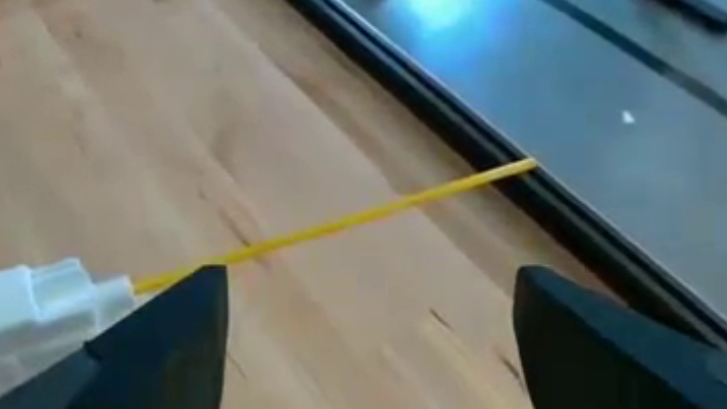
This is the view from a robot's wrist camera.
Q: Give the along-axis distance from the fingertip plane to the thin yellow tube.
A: 30.2 cm
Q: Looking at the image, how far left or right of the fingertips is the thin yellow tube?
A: right 10.0 cm
